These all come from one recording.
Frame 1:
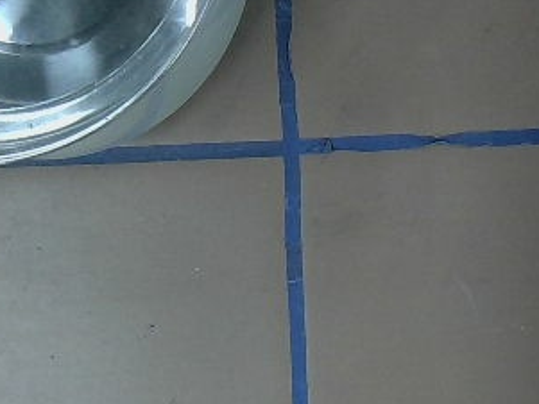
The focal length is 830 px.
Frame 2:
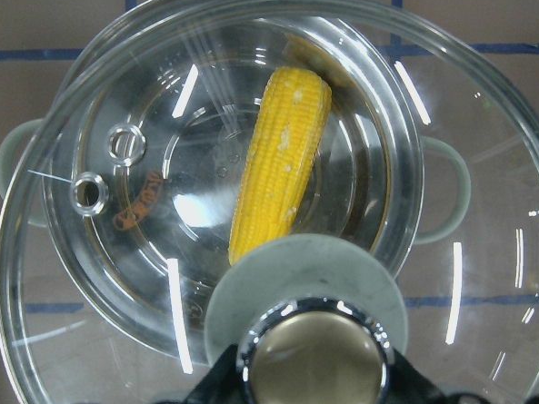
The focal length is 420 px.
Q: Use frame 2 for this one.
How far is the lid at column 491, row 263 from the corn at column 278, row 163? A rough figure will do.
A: 25 cm
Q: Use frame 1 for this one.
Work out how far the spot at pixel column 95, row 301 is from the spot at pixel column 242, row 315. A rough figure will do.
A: 9 cm
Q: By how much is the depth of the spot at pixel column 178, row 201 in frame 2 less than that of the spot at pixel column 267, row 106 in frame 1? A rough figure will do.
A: 20 cm
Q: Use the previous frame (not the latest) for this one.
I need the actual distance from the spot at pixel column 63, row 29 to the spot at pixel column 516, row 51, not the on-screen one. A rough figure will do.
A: 27 cm
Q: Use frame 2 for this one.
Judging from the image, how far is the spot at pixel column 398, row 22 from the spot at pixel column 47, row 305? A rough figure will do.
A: 40 cm
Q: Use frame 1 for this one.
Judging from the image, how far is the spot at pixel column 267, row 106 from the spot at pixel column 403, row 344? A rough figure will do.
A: 17 cm
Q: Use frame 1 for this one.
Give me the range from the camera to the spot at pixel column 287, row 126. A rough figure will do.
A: 52 cm
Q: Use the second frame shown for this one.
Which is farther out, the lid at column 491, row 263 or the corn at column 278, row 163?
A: the lid
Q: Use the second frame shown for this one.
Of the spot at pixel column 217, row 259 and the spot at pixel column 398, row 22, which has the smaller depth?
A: the spot at pixel column 398, row 22
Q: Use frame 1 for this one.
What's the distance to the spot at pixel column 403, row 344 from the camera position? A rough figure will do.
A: 53 cm
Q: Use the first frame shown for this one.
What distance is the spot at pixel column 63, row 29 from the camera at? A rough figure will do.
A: 46 cm
